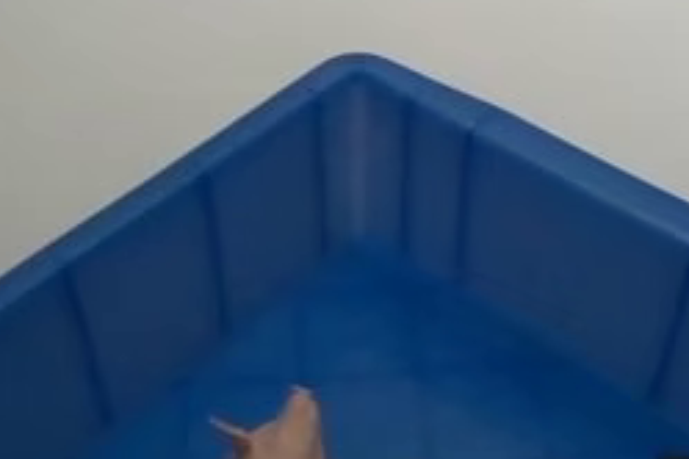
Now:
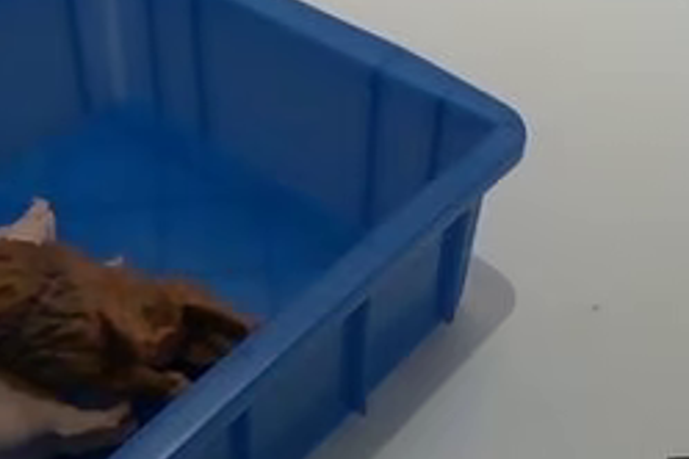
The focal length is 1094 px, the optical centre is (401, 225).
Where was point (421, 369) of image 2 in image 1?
out of view
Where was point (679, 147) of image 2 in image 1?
out of view
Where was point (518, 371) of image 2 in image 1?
out of view
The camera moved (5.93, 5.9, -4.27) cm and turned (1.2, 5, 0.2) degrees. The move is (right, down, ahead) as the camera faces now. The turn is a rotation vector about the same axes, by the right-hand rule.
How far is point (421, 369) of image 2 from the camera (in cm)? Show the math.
Match in image 1: out of view, so can't triangulate
Depth by eye ≈ 33.6 cm
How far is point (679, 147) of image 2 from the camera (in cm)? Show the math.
Match in image 1: out of view, so can't triangulate
Depth by eye ≈ 43.0 cm
